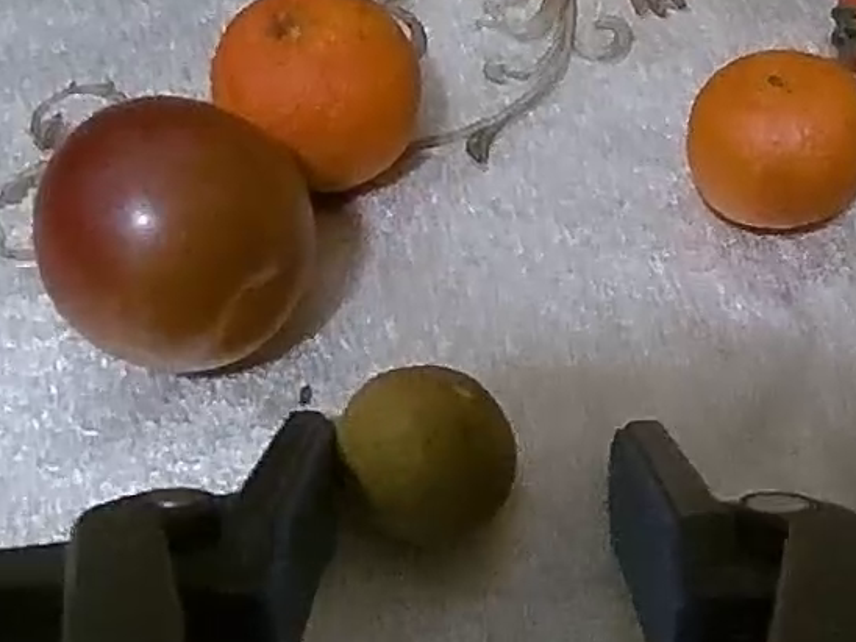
Drawing a vertical line through the orange at 317,107, how many of the large dark tomato at 172,231 and the orange at 317,107 lie strictly to its left in the picture: one or none? Answer: one
Spin the picture a full turn in its own plane. Which side of the large dark tomato at 172,231 is the orange at 317,107 on then, left or right? Answer: right
If a gradient fades the image to black at its top edge, which of the orange at 317,107 or the small olive-green fruit at 427,453 would be dimmed more? Answer: the orange
